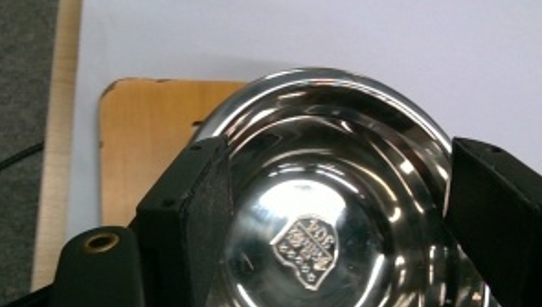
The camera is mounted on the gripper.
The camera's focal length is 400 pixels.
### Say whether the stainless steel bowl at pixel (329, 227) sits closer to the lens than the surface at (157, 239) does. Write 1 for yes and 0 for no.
0

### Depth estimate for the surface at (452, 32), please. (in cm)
Close to 28.5 centimetres.

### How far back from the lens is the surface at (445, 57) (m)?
Depth: 0.273 metres.

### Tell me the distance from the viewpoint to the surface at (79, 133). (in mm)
Maybe 177 millimetres.

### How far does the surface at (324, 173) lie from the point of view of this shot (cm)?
It's about 19.2 centimetres away.

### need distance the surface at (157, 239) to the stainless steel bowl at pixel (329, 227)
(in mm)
It comes to 128 millimetres.

